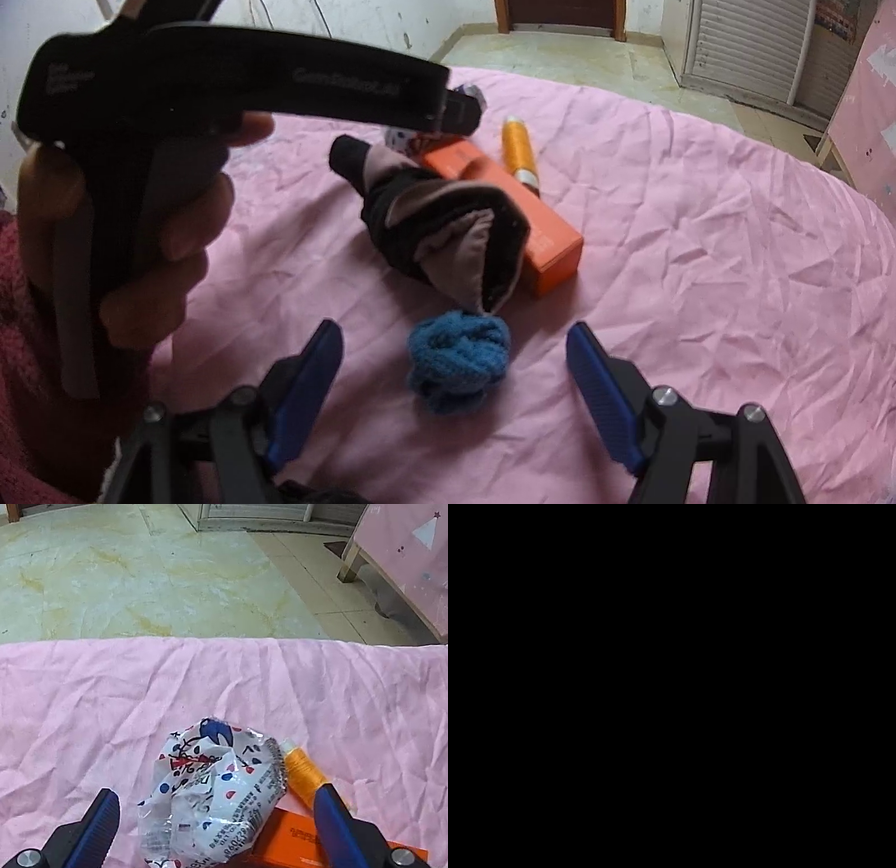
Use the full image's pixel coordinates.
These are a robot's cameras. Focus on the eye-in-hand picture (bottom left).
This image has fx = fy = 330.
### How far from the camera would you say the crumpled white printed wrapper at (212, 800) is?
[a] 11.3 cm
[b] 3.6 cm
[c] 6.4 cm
a

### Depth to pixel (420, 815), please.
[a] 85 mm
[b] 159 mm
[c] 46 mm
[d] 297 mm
b

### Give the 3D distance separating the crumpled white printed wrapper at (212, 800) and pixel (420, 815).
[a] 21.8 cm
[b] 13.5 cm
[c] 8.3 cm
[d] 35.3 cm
b

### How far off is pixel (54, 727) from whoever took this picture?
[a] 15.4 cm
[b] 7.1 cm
a

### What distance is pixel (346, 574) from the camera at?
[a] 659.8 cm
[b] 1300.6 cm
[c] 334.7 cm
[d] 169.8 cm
d

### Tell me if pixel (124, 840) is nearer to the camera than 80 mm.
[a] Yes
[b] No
b

